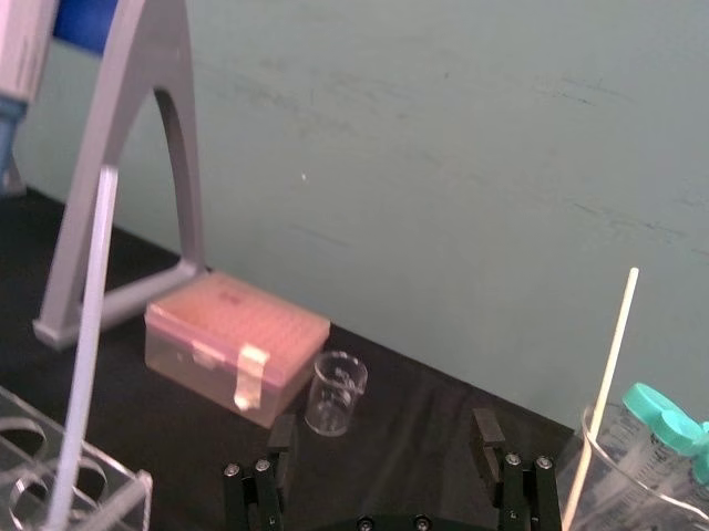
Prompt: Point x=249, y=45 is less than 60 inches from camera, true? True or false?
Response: True.

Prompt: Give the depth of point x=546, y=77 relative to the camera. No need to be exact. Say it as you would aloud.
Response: Twenty-two inches.

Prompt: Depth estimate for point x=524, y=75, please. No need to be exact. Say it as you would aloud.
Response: Twenty-two inches.

